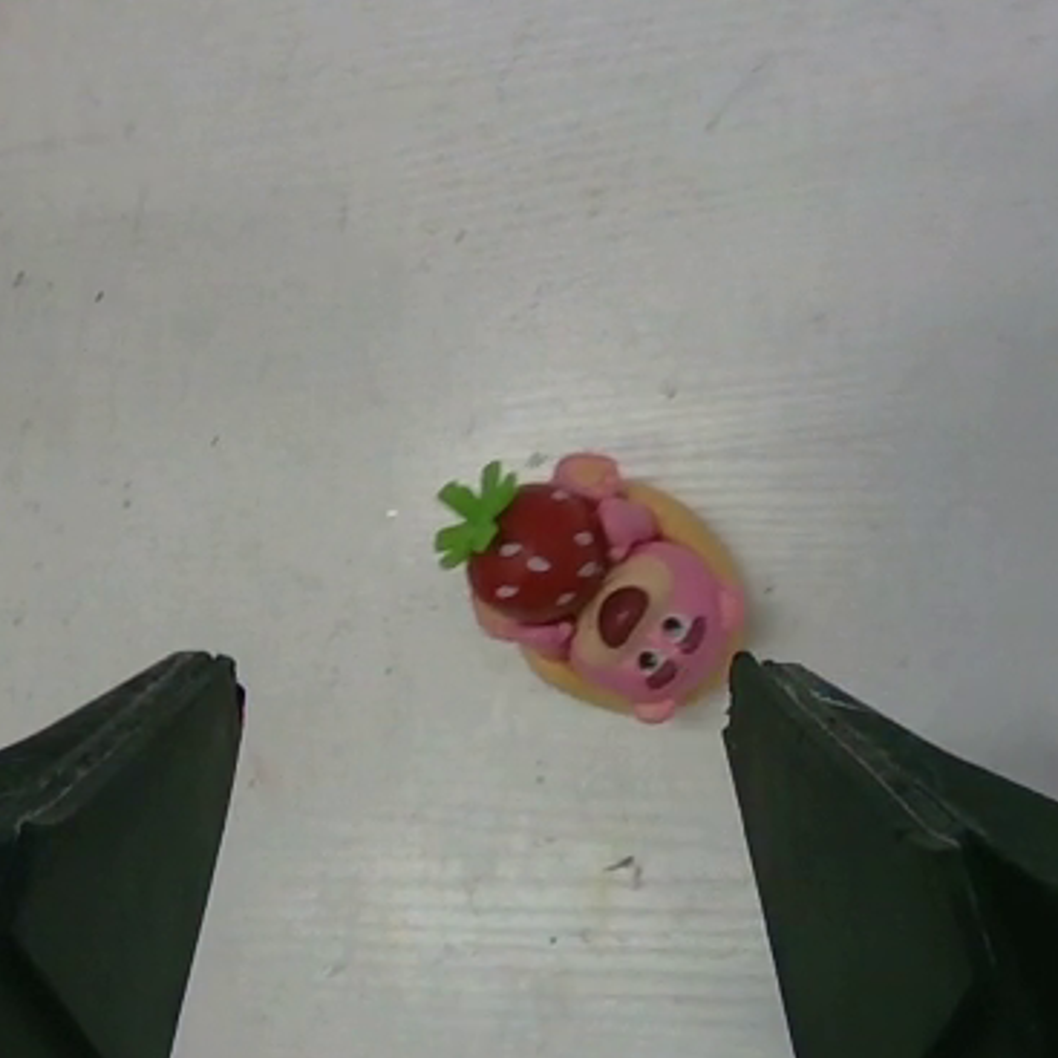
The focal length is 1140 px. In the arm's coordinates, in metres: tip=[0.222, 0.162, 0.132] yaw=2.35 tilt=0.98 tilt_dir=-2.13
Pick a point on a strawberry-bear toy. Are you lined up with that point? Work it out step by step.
Strawberry-bear toy: pixel (592, 589)
Spot straight below the gripper: (612, 605)
Offset right in the image ≈ -0.004 m
Offset up in the image ≈ 0.003 m
Image right, in the arm's axes = (cos(yaw), sin(yaw)) = (cos(2.35), sin(2.35)) = (-0.703, 0.711)
Image up, in the arm's axes = (-sin(yaw), cos(yaw)) = (-0.711, -0.703)
Move = offset right × image right + offset up × image up = -0.004 × (-0.703, 0.711) + 0.003 × (-0.711, -0.703) = (0.001, -0.005) m
Goal = tip + move = (0.222, 0.162) + (0.001, -0.005) = (0.223, 0.157) m
Distance to move = √(0.001² + (-0.005)²) = 0.005 m
Lined up (within 0.02 m)? 0.005 < 0.02, so yes
